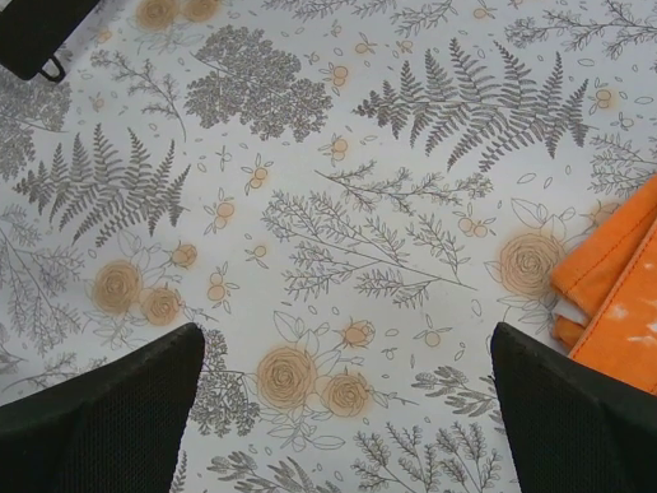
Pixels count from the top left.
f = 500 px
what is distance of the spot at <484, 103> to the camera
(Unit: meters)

0.340 meters.

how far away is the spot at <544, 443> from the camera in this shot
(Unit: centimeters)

10.3 centimeters.

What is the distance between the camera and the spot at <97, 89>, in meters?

0.426 meters.

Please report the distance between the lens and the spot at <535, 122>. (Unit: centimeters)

32.8 centimeters.

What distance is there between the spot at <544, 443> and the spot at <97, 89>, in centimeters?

43.6 centimeters.

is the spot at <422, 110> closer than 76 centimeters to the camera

Yes.

